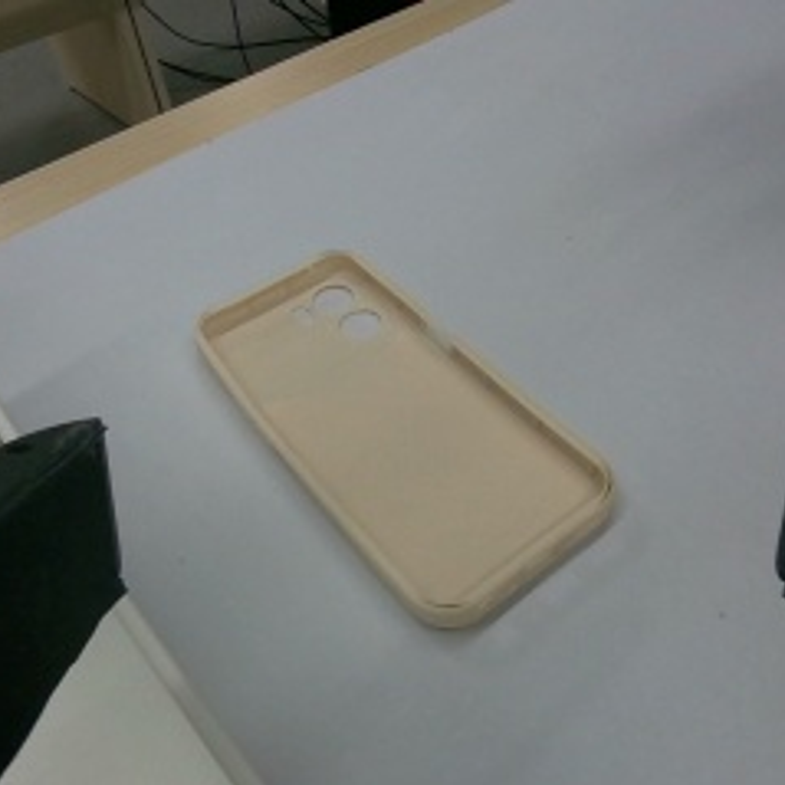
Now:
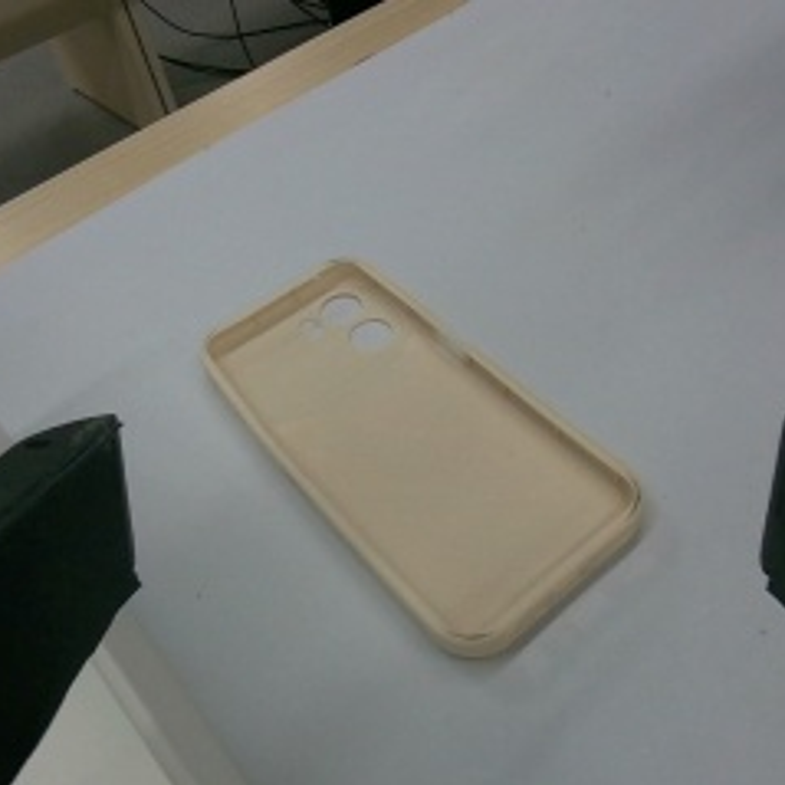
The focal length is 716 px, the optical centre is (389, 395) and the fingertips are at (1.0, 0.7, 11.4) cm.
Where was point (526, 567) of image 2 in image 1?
[500, 545]
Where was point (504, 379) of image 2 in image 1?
[487, 370]
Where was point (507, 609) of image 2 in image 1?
[480, 583]
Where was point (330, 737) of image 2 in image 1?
[303, 697]
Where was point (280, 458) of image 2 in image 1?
[269, 434]
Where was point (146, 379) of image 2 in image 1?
[139, 354]
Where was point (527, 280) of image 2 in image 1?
[513, 281]
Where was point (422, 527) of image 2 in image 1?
[402, 504]
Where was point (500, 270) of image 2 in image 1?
[488, 271]
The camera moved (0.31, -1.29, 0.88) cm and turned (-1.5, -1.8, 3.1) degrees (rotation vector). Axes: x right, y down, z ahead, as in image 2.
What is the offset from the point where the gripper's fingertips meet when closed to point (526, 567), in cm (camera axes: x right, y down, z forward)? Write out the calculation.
In image 1: (500, 545)
Lens distortion: small
Corrected for the turn = (500, 545) rotated by (1.5, 1.8, -3.1) degrees = (530, 519)
Disparity in y = 519 − 567 = -48 px
Pixels from centre = 519 − 395 = 124 px
Depth = (focal length × move down − pixels from centre × move ahead) / disparity = (716 × (-1.29) − 124 × 0.88) / (-48) = (-923.64 − 109.12) / (-48) = -1032.76 / (-48) = 21.5 cm
Right of the camera = (x − centre x) × depth / focal length = (526 − 389) × 21.5 / 716 = 4.1 cm
Down from the camera = (y − centre y) × depth / focal length = (567 − 395) × 21.5 / 716 = 5.2 cm
Offset = (right, down, depth) − fingertips = (4.1, 5.2, 21.5) − (1.0, 0.7, 11.4) = (3.1, 4.5, 10.1) cm
Between the fingers? no
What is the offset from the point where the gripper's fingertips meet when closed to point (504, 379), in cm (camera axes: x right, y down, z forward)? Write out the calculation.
In image 1: (487, 370)
Lens distortion: small
Corrected for the turn = (487, 370) rotated by (1.5, 1.8, -3.1) degrees = (508, 345)
Disparity in y = 345 − 379 = -34 px
Pixels from centre = 345 − 395 = -50 px
Depth = (focal length × move down − pixels from centre × move ahead) / disparity = (716 × (-1.29) − (-50) × 0.88) / (-34) = (-923.64 − (-44)) / (-34) = -879.64 / (-34) = 25.9 cm
Right of the camera = (x − centre x) × depth / focal length = (504 − 389) × 25.9 / 716 = 4.2 cm
Down from the camera = (y − centre y) × depth / focal length = (379 − 395) × 25.9 / 716 = -0.6 cm
Offset = (right, down, depth) − fingertips = (4.2, -0.6, 25.9) − (1.0, 0.7, 11.4) = (3.2, -1.3, 14.5) cm
Between the fingers? no
